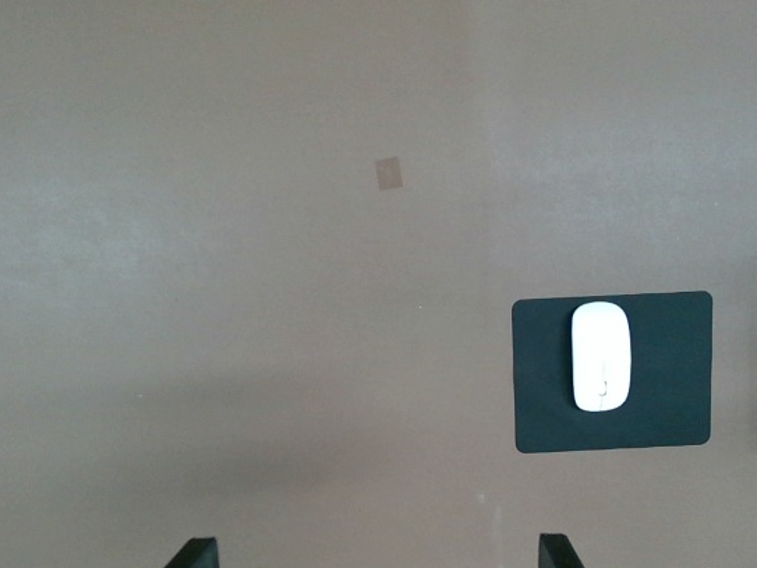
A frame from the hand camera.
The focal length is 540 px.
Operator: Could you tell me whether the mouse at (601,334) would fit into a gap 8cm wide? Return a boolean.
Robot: True
